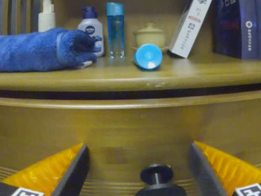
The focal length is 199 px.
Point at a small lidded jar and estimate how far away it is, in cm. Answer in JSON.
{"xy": [150, 35], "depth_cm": 42.4}
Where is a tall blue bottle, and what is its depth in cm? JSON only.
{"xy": [115, 29], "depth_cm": 44.3}
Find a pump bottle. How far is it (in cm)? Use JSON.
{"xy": [47, 13], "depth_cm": 41.3}
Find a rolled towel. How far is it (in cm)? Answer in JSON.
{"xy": [36, 50], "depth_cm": 23.5}
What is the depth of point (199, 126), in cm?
14.8
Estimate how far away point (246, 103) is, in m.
0.147
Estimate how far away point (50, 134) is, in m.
0.145
